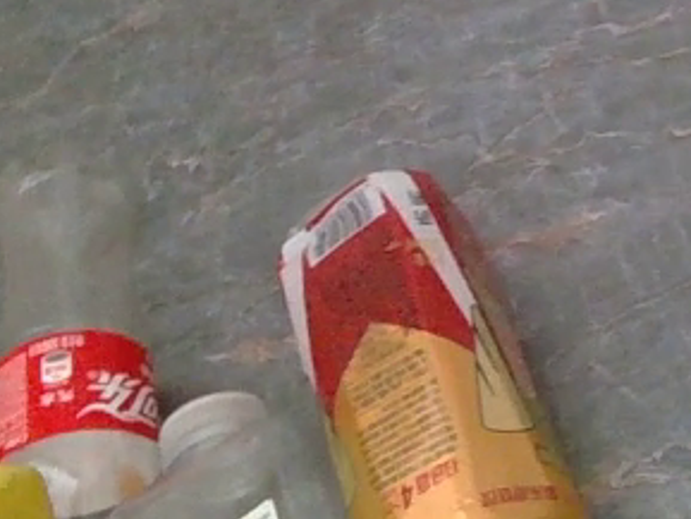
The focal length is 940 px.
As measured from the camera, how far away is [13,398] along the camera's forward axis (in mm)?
379

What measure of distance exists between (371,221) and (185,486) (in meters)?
0.11

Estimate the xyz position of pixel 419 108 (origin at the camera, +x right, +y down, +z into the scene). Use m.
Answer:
(0.034, -0.070, 0.430)

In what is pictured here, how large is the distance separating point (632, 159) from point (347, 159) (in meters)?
0.14

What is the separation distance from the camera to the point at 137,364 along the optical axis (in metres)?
0.40

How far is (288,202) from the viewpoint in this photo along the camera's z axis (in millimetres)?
445

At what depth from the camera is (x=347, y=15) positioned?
0.49 meters

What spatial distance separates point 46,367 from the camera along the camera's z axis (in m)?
0.38

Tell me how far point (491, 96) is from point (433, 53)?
47 mm

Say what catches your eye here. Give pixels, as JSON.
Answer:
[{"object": "clear red-labelled bottle", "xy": [65, 369]}]

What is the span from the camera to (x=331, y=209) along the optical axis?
1.108ft

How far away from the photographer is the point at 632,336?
1.060ft

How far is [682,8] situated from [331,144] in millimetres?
174

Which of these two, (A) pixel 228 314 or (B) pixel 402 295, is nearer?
(B) pixel 402 295

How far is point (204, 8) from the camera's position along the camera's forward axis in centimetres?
56.0

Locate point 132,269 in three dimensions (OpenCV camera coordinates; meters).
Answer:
(-0.100, 0.003, 0.478)

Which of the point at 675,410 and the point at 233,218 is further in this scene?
the point at 233,218

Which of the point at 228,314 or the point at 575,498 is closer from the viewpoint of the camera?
the point at 575,498
